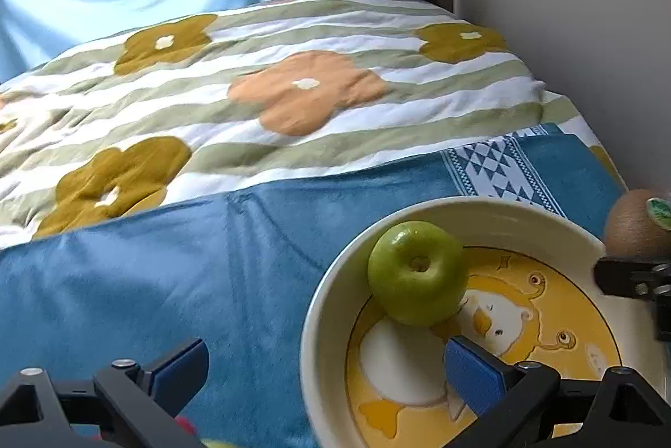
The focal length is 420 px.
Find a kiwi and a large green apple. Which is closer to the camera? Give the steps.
Kiwi: pixel (644, 226), depth ~ 16.6 cm
Large green apple: pixel (417, 267), depth ~ 20.8 cm
Comparison: 16.6 < 20.8
Answer: kiwi
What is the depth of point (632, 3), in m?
0.576
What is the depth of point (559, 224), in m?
0.236
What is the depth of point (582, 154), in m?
0.318
